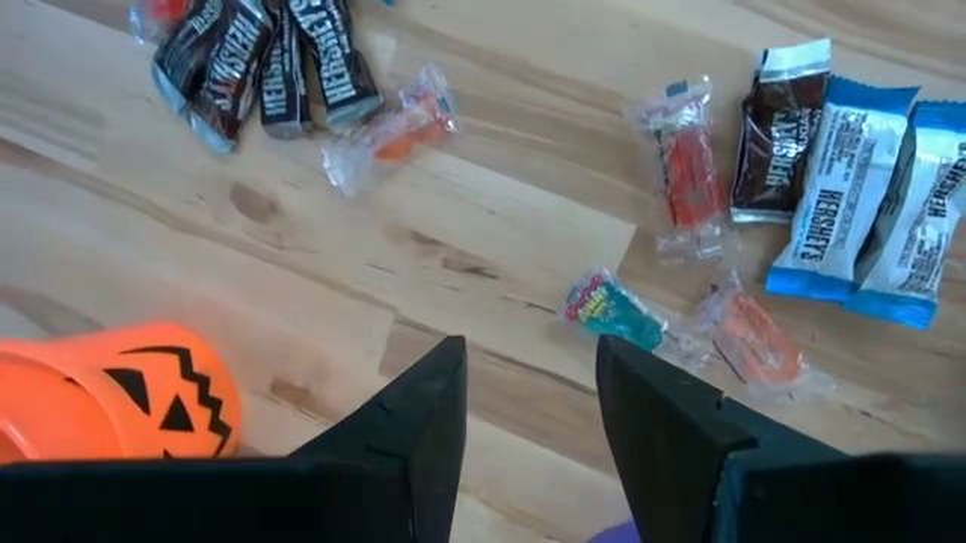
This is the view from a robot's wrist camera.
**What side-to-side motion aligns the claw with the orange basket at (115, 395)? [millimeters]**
193 millimeters to the left

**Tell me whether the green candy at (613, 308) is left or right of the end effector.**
right

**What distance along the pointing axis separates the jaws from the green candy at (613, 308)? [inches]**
4.8 inches

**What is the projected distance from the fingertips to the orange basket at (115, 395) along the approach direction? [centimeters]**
10.1 centimeters

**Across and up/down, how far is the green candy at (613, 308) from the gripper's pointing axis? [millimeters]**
48 millimeters to the right, 46 millimeters down

